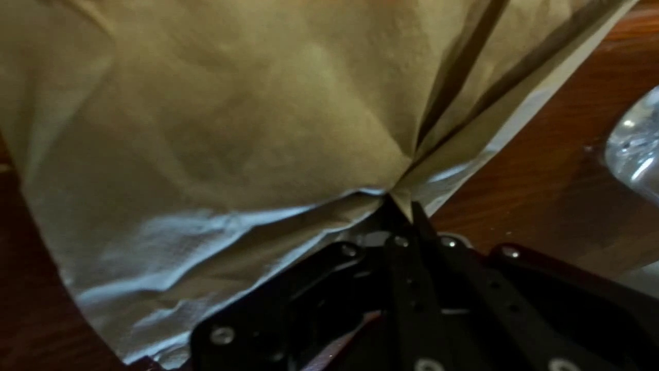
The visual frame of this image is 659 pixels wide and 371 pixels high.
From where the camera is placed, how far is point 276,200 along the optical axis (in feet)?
0.489

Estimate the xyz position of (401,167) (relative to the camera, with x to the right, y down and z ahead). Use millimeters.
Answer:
(29, -8, 156)

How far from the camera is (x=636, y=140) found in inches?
8.01

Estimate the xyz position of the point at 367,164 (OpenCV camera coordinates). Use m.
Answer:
(0.014, -0.009, 0.149)

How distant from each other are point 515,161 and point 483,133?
0.195 feet

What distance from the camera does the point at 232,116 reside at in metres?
0.132

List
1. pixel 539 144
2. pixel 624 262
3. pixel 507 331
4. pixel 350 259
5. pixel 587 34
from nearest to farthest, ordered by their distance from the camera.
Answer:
pixel 507 331
pixel 350 259
pixel 587 34
pixel 539 144
pixel 624 262

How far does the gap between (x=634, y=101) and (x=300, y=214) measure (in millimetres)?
181

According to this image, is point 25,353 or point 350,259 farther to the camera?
point 25,353

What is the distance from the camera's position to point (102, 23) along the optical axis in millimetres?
109

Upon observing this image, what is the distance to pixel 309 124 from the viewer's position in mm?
140

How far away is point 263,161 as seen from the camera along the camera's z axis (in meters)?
0.143

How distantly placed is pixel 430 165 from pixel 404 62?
0.043 meters

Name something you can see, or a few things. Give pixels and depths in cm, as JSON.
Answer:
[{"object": "paper", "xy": [268, 114], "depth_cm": 13.5}]

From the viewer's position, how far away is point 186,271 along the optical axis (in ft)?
0.520

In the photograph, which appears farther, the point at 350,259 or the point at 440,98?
the point at 440,98

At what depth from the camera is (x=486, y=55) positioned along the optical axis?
0.147m
